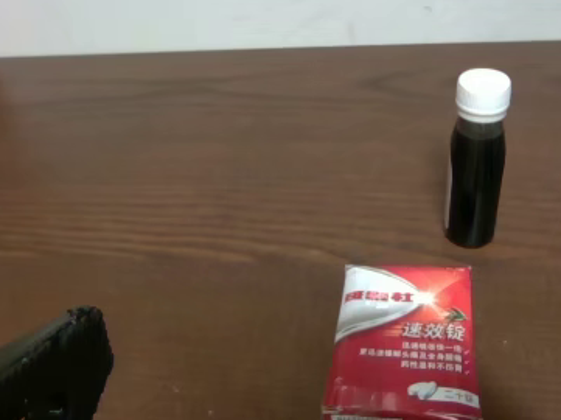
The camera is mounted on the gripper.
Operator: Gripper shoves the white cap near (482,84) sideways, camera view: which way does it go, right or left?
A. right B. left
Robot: A
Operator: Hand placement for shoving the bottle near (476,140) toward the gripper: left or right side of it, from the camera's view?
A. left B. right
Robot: B
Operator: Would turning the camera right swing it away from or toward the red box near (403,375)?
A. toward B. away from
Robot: A
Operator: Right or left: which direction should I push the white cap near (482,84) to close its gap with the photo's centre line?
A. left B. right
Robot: A
